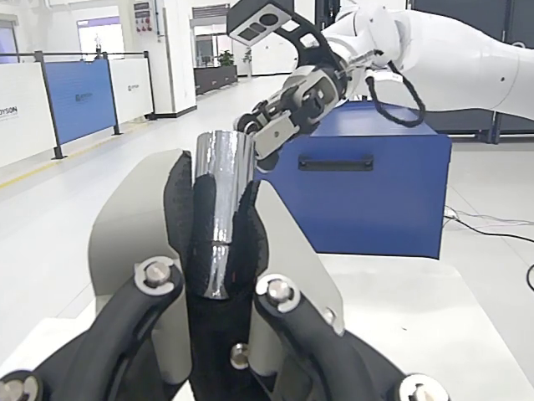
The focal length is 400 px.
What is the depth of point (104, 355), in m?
0.08
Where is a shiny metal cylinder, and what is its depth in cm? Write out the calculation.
Location: (222, 153)
Edges: (216, 299), (227, 130)
Size in pixels = √((227 - 216)² + (299 - 130)²) = 169 px
True size ≈ 5.1 cm
Distance from the camera = focal length × true size / size in pixels = 400 × 5.1 / 169 = 12.1 cm
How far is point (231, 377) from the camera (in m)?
0.11
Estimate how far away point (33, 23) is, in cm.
694.7
